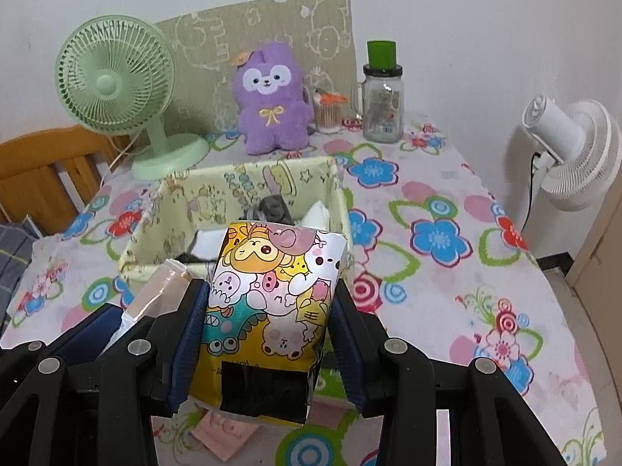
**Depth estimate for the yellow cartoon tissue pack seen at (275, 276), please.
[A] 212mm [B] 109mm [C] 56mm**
[B] 109mm

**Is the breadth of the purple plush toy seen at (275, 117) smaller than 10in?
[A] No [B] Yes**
[B] Yes

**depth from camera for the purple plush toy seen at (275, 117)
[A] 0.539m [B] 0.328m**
[A] 0.539m

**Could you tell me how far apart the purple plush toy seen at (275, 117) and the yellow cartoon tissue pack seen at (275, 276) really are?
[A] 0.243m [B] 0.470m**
[B] 0.470m

